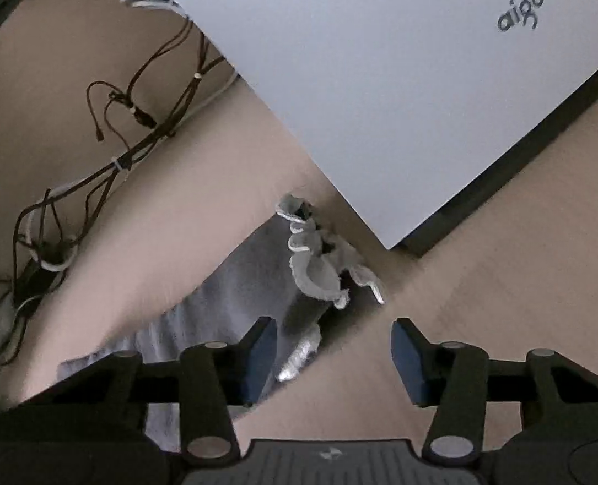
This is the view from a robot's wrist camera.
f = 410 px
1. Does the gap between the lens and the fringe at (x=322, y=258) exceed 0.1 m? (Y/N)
Y
